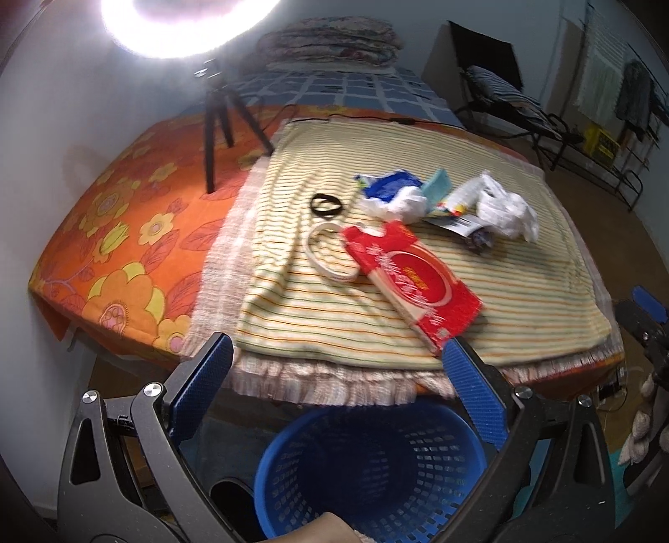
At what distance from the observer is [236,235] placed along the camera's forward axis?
293mm

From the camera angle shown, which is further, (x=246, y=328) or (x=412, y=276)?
(x=412, y=276)

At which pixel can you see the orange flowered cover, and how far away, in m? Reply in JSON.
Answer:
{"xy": [117, 234], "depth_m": 0.306}

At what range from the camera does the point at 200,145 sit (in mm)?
466

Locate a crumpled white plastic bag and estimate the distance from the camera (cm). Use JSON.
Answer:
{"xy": [508, 209], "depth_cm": 26.4}

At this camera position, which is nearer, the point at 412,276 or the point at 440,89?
the point at 412,276

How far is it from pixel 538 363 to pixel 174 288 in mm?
429

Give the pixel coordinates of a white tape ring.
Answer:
(330, 255)

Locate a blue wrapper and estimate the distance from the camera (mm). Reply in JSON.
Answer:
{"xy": [391, 184], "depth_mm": 325}

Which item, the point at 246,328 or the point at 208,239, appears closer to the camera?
the point at 246,328

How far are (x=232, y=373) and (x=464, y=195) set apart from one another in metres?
0.368

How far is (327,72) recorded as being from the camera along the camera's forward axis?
1.027 metres

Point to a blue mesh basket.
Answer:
(376,468)

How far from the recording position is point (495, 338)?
22.6 centimetres

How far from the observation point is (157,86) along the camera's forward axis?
553 mm

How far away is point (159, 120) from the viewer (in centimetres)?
62.4

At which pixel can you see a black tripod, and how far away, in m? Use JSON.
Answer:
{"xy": [210, 132], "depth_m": 0.312}

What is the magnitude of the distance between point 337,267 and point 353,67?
4.211 feet

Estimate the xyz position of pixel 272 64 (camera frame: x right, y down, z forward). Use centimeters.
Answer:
(-32.6, -103.3, 100.9)

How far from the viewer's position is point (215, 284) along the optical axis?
252 mm

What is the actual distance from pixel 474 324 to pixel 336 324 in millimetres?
144

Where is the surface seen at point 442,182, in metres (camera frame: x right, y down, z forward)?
(0.161, -0.122, 0.352)

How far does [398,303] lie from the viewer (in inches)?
8.79
